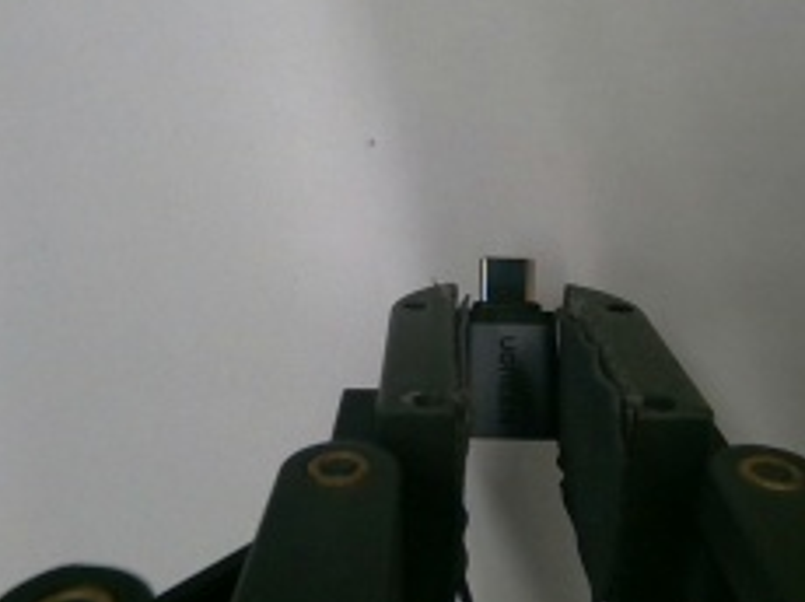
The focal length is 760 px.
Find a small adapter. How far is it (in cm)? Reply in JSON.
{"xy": [509, 330], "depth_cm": 9.3}
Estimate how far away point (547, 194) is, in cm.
13.6
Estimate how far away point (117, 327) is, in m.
0.136
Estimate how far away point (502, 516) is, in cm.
12.6
